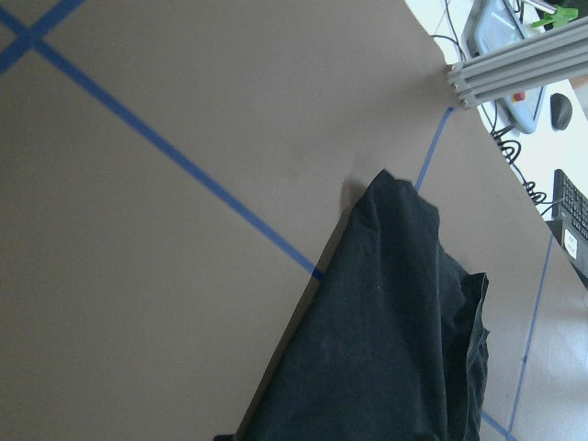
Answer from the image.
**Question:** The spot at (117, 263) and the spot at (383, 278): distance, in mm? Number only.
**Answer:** 291

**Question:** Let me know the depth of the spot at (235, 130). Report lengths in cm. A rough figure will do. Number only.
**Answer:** 41

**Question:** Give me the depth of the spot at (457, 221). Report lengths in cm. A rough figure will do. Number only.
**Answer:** 65

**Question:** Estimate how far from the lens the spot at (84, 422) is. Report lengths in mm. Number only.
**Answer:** 300

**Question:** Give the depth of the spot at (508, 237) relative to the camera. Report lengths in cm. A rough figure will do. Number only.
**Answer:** 75

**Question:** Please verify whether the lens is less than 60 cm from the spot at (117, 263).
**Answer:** yes

